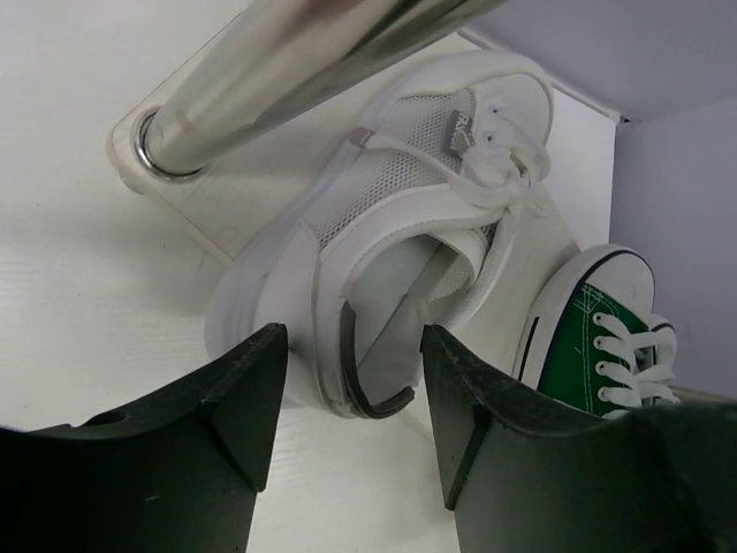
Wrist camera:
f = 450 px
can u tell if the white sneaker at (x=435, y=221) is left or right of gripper For the white sneaker at (x=435, y=221), it's right.
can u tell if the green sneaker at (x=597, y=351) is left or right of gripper For the green sneaker at (x=597, y=351), it's right.
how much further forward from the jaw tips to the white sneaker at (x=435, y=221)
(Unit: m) 0.039 metres along the approach axis.
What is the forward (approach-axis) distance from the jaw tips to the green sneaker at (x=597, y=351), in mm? 70 millimetres or so.
